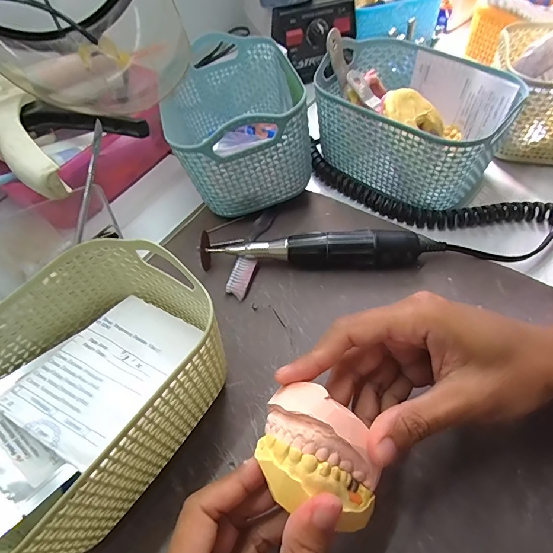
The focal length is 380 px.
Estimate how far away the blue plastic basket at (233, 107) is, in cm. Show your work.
Endpoints: (233, 34), (233, 217)
Physical span ~ 17.4 cm
Apparent span = 217 - 34 = 183 px
Distance from the camera = focal length * physical span / apparent span = 380 * 17.4 / 183 = 36.1 cm
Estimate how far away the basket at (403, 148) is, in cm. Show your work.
Endpoints: (313, 76), (504, 136)
Physical span ~ 19.0 cm
Apparent span = sqrt((504 - 313)**2 + (136 - 76)**2) = 200 px
Distance from the camera = focal length * physical span / apparent span = 380 * 19.0 / 200 = 36.1 cm
